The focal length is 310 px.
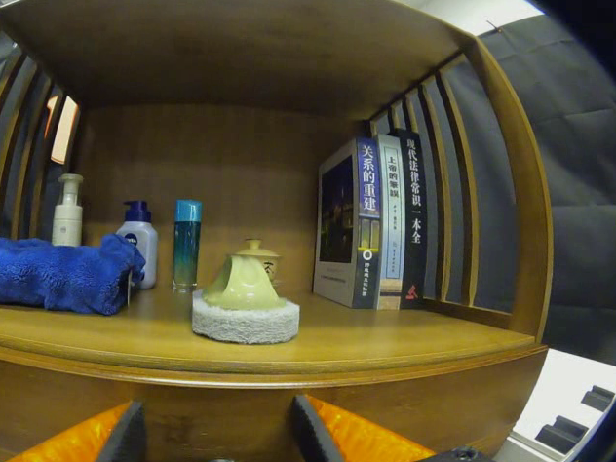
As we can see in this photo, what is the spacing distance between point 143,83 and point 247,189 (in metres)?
0.301

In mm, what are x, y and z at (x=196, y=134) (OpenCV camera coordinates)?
(-186, -204, 512)

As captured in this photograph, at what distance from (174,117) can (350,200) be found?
0.361 meters

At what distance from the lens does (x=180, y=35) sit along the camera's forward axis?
13.54 inches

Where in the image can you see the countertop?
(130, 343)

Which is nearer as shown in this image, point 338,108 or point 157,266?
point 157,266

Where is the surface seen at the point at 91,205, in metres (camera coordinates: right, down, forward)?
(-0.371, -0.064, 0.454)

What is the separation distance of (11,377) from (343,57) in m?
0.575

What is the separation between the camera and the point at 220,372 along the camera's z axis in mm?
139

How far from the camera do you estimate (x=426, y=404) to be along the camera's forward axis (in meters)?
0.163

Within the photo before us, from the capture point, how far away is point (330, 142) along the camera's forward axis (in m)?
0.578

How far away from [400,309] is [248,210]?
30.4 centimetres

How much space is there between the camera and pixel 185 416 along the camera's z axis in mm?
120

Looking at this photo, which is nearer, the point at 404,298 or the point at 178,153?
the point at 404,298

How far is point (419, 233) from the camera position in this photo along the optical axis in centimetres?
39.4

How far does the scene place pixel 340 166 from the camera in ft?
1.452

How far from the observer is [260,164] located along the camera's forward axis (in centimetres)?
53.5

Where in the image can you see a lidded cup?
(247,277)

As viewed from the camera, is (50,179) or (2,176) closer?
(2,176)
